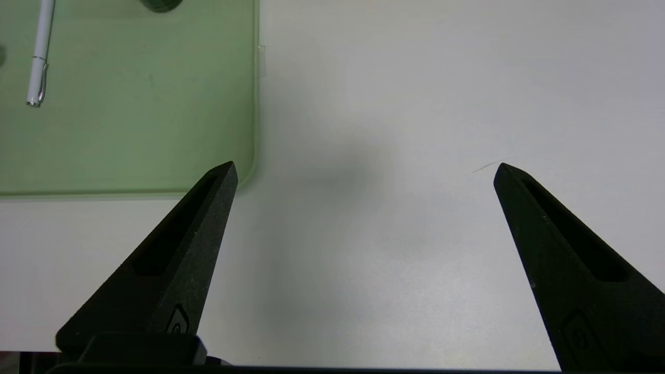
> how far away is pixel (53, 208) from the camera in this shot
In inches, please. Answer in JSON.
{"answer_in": 12.6}
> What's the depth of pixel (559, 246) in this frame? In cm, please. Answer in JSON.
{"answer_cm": 8.0}
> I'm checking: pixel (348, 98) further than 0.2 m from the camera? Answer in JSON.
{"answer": true}
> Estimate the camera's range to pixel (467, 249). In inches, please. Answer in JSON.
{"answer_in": 11.3}
